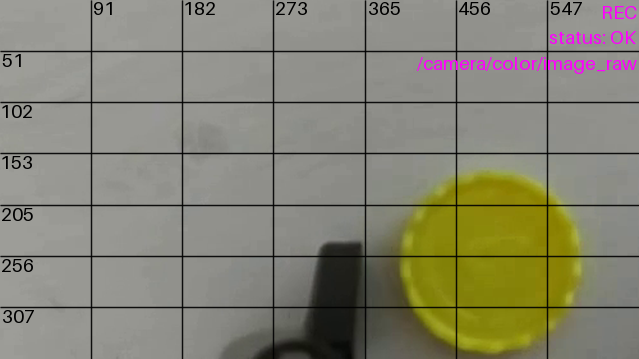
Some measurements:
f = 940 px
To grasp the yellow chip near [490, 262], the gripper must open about 0.032 meters.
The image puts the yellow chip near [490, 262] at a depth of 0.164 meters.
